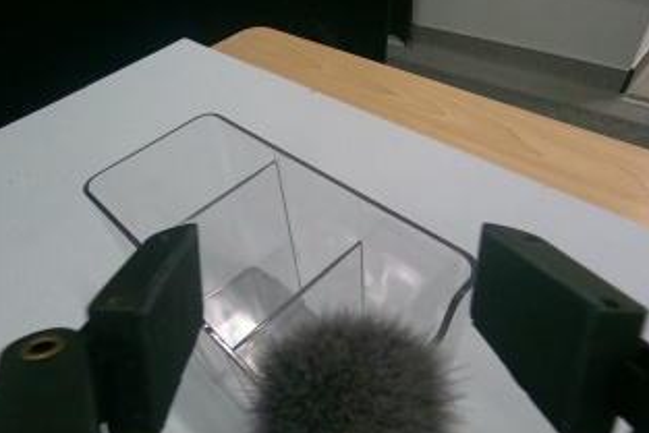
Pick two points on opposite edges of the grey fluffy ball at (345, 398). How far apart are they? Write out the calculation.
Actual size ≈ 2.5 cm
Edge pixels: (256, 398), (450, 398)
Size in the image = 450 - 256 = 194 px
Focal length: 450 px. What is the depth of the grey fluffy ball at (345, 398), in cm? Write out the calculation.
Distance = focal length * actual size / size in the image = 450 * 2.5 / 194 = 5.8 cm
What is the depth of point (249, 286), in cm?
23.7
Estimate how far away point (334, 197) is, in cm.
15.3
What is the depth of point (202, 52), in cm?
46.5
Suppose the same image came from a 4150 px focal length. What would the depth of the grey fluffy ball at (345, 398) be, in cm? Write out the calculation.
Distance = focal length * actual size / size in the image = 4150 * 2.5 / 194 = 53.5 cm
